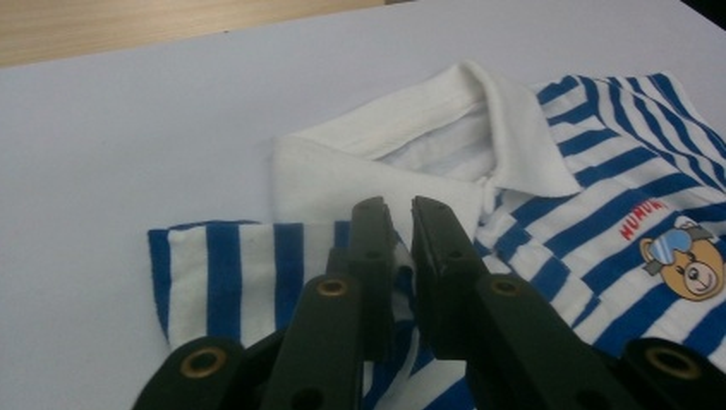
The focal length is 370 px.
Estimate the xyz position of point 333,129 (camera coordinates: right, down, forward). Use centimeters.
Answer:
(-1.2, -3.1, 15.1)

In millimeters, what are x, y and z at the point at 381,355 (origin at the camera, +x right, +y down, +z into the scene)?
(4, 32, 79)

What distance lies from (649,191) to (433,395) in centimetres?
15.0

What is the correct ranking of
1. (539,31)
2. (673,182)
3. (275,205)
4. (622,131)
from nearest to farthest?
(275,205), (673,182), (622,131), (539,31)

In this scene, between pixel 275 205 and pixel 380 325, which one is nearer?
pixel 380 325

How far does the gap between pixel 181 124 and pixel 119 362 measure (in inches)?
3.49

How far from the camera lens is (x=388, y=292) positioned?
3.00 inches

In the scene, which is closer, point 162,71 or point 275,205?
point 275,205

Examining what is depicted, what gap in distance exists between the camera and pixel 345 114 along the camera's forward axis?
0.555 feet

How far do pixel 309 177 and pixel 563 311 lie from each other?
0.102 m

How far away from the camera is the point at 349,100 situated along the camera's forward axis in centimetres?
17.4

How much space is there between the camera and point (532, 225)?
152mm

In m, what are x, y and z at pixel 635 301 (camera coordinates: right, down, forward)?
(0.107, 0.038, 0.145)

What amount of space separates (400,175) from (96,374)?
10.5cm

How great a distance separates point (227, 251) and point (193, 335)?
0.025m

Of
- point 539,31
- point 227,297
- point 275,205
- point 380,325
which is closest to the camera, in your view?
point 380,325

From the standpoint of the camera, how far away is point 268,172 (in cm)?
14.4

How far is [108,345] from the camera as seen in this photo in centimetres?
10.3

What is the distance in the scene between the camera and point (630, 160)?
0.184 meters

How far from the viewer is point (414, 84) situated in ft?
0.566

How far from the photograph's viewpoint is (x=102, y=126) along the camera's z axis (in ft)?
0.458

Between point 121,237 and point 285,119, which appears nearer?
point 121,237

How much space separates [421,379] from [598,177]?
130 millimetres
